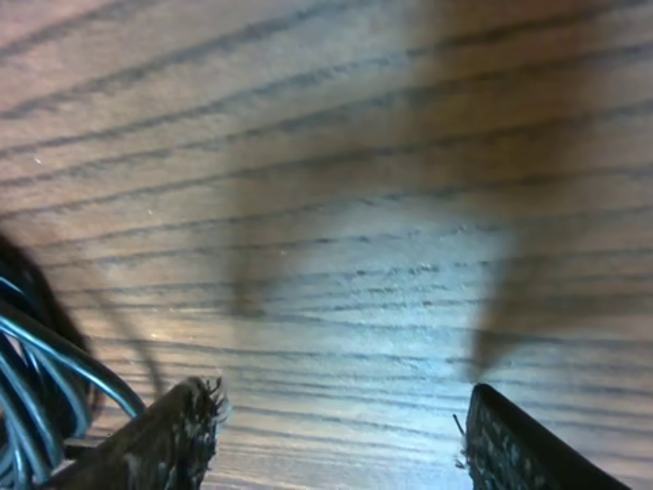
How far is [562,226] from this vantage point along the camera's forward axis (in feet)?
0.256

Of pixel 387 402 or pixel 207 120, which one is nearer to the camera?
pixel 207 120

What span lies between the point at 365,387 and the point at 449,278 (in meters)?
0.040

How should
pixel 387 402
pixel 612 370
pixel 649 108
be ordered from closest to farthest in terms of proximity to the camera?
pixel 649 108 < pixel 612 370 < pixel 387 402

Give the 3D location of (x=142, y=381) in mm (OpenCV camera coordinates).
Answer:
(-54, 41, 133)

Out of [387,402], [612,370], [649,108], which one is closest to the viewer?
[649,108]

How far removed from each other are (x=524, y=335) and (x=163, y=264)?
83 mm

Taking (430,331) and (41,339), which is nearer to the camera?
(430,331)

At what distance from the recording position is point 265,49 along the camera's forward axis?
7.5 cm

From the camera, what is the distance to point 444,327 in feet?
0.315

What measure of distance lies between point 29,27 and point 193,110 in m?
0.034

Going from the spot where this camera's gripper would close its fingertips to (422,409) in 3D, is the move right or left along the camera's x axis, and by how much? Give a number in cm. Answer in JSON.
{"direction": "right", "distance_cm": 2.0}

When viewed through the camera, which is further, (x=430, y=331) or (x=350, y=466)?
(x=350, y=466)

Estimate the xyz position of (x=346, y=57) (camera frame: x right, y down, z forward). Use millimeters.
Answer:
(3, -31, 73)

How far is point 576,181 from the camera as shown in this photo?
0.241 feet

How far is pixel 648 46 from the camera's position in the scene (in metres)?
0.061

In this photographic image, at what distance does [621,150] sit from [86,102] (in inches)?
3.88

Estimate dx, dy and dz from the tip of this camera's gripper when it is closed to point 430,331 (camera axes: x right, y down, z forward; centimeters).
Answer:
(1.9, -1.5, 0.3)

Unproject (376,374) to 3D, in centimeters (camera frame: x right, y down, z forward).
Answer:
(1.2, 3.2, 10.8)

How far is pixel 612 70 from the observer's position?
0.064m

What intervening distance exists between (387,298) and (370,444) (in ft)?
0.169

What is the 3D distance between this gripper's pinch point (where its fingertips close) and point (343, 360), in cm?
1.5

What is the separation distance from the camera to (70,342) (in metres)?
0.131

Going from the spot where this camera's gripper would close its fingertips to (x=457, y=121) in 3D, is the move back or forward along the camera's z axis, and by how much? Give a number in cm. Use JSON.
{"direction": "back", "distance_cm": 2.1}

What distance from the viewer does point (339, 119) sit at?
0.257ft

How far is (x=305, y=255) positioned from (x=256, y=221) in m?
0.013

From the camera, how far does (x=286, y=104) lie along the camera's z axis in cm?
7.9
